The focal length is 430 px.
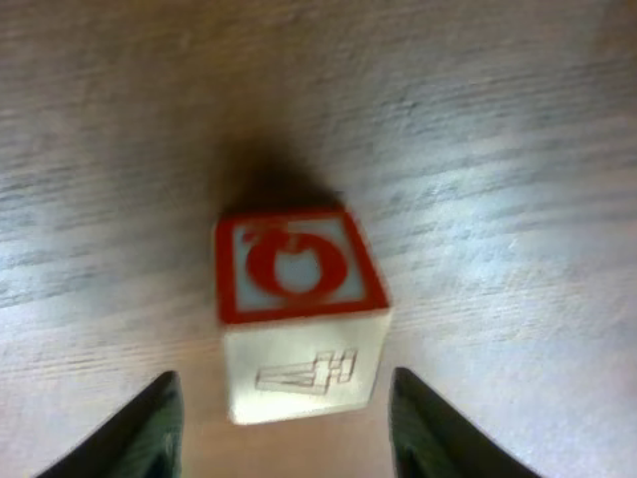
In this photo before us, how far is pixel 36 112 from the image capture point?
0.226 feet

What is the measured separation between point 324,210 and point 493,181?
0.126ft

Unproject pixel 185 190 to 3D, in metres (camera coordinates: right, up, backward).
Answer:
(-0.027, 0.010, -0.084)

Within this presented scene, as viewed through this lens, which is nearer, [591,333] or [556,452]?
[591,333]

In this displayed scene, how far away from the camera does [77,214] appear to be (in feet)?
0.27

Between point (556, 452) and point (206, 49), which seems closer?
point (206, 49)

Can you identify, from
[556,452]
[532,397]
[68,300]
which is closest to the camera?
[68,300]

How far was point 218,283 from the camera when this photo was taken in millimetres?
74

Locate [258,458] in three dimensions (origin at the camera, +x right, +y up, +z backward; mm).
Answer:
(-24, -85, -165)

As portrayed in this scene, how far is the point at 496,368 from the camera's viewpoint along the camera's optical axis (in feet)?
0.50

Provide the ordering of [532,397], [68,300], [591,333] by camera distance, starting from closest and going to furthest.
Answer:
1. [68,300]
2. [591,333]
3. [532,397]

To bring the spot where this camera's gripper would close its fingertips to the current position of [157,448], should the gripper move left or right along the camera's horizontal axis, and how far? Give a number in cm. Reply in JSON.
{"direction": "left", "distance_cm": 2.2}

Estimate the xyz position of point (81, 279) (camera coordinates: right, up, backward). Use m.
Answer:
(-0.053, -0.009, -0.093)

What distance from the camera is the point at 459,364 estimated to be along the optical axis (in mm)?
146

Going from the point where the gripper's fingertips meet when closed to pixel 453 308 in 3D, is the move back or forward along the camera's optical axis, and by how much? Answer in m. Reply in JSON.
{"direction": "forward", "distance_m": 0.030}

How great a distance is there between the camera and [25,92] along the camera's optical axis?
67 millimetres

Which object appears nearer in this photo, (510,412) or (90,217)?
(90,217)

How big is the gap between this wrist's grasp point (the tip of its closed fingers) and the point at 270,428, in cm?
6.7

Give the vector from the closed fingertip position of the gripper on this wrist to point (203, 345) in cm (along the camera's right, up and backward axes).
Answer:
(-2.4, 0.5, -2.1)

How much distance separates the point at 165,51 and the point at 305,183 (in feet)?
0.12

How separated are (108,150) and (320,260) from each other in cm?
4.3

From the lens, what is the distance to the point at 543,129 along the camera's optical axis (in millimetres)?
91

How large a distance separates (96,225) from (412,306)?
82mm

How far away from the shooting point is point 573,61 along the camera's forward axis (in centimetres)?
8.3

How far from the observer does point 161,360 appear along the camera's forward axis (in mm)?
117

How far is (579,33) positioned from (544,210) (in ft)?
0.13
